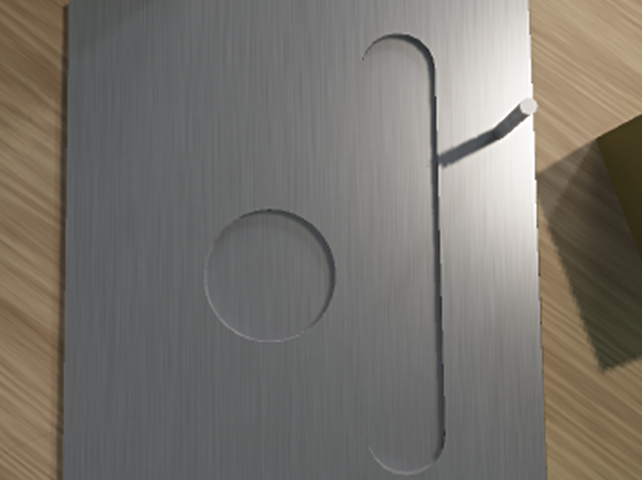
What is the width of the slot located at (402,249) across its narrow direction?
roughly 2.9 cm

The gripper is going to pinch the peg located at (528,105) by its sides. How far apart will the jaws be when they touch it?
roughly 0.5 cm

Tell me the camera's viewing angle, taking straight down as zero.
roughly 3 degrees

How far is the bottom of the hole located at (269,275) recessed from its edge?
roughly 0.5 cm

